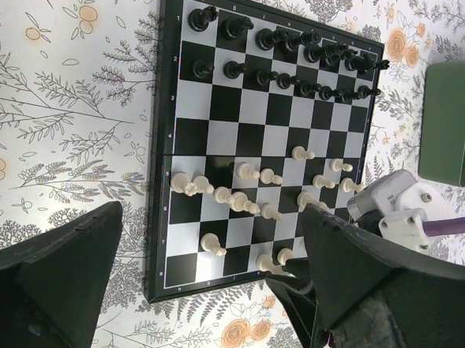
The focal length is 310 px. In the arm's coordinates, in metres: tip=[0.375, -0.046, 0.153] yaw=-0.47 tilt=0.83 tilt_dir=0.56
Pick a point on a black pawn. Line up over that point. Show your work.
Black pawn: pixel (232, 69)
Spot straight below the gripper: (133, 165)
Offset right in the image ≈ 0.085 m
Offset up in the image ≈ 0.085 m
Image right, in the arm's axes = (cos(yaw), sin(yaw)) = (cos(-0.47), sin(-0.47)) = (0.892, -0.453)
Image up, in the arm's axes = (-sin(yaw), cos(yaw)) = (0.453, 0.892)
Move = offset right × image right + offset up × image up = 0.085 × (0.892, -0.453) + 0.085 × (0.453, 0.892) = (0.114, 0.037) m
New position = tip + move = (0.375, -0.046) + (0.114, 0.037) = (0.489, -0.009) m
Distance to move = √(0.114² + 0.037²) = 0.120 m
Lined up before moving (within 0.02 m)? 0.120 ≥ 0.02, so no
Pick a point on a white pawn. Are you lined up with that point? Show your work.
White pawn: pixel (209, 243)
Spot straight below the gripper: (133, 165)
Offset right in the image ≈ 0.065 m
Offset up in the image ≈ -0.077 m
Image right, in the arm's axes = (cos(yaw), sin(yaw)) = (cos(-0.47), sin(-0.47)) = (0.892, -0.453)
Image up, in the arm's axes = (-sin(yaw), cos(yaw)) = (0.453, 0.892)
Move = offset right × image right + offset up × image up = 0.065 × (0.892, -0.453) + (-0.077) × (0.453, 0.892) = (0.023, -0.098) m
New position = tip + move = (0.375, -0.046) + (0.023, -0.098) = (0.398, -0.144) m
Distance to move = √(0.023² + (-0.098)²) = 0.101 m
Lined up (within 0.02 m)? 0.101 ≥ 0.02, so no
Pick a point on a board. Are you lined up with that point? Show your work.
Board: pixel (216, 122)
Spot straight below the gripper: (133, 165)
Offset right in the image ≈ 0.073 m
Offset up in the image ≈ 0.037 m
Image right, in the arm's axes = (cos(yaw), sin(yaw)) = (cos(-0.47), sin(-0.47)) = (0.892, -0.453)
Image up, in the arm's axes = (-sin(yaw), cos(yaw)) = (0.453, 0.892)
Move = offset right × image right + offset up × image up = 0.073 × (0.892, -0.453) + 0.037 × (0.453, 0.892) = (0.082, 0.000) m
New position = tip + move = (0.375, -0.046) + (0.082, 0.000) = (0.457, -0.046) m
Distance to move = √(0.082² + 0.000²) = 0.082 m
Lined up (within 0.02 m)? 0.082 ≥ 0.02, so no
